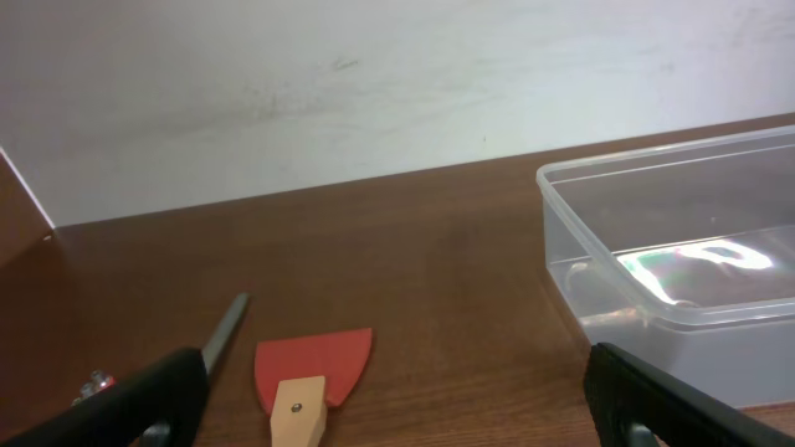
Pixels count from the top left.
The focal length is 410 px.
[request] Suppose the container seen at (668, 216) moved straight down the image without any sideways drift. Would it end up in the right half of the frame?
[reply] Yes.
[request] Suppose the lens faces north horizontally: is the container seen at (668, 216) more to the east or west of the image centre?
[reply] East.
